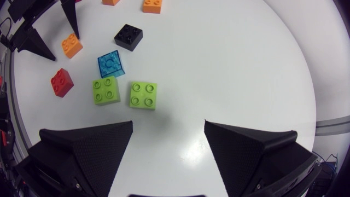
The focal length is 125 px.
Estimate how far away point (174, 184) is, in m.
0.144
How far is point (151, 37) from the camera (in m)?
0.183
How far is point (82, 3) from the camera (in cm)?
18.3
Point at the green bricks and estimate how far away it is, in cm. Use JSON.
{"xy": [143, 94], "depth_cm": 14.4}
